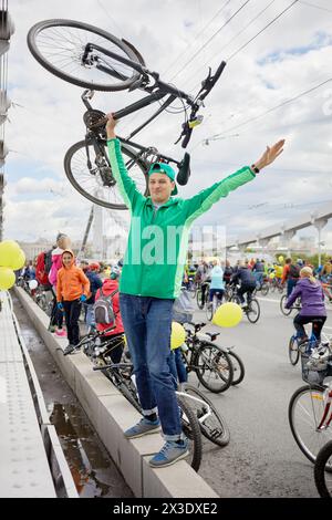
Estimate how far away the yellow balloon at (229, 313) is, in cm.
546.5
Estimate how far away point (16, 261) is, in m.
7.250
